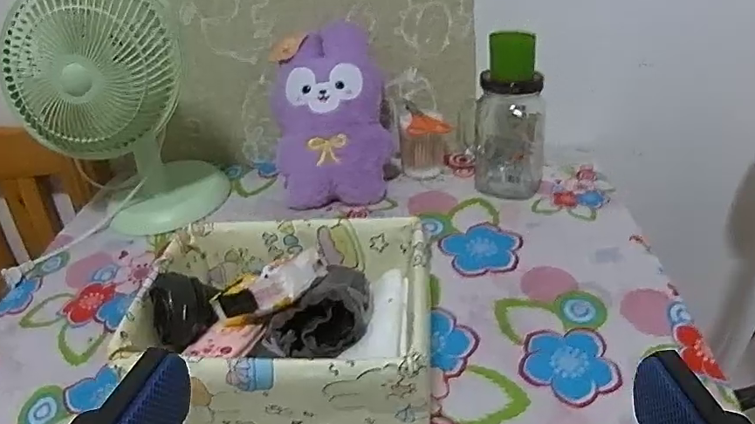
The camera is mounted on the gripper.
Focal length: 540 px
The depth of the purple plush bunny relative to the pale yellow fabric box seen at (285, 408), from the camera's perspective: farther.
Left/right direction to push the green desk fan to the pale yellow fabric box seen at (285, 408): right.
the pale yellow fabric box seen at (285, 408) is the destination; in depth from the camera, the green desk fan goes closer
